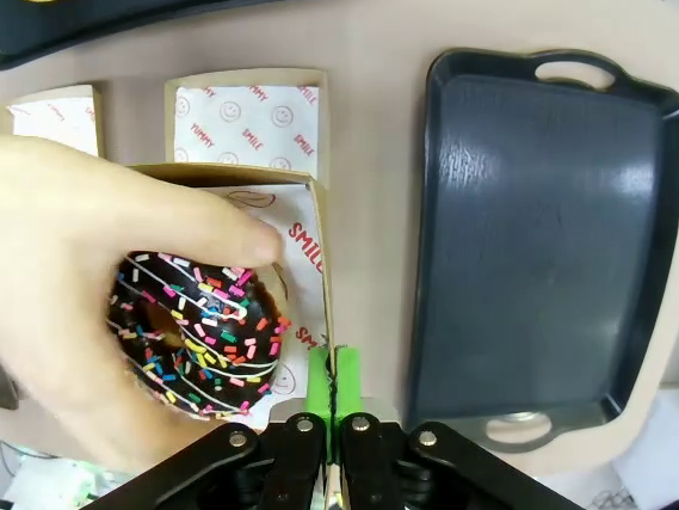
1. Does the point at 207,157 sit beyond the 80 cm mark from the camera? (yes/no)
no
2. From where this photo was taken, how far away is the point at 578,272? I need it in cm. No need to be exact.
39 cm
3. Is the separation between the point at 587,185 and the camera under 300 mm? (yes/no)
no
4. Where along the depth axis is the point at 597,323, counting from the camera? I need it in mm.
410 mm
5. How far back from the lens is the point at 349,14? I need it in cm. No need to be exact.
32 cm
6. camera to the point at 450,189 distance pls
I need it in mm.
364 mm
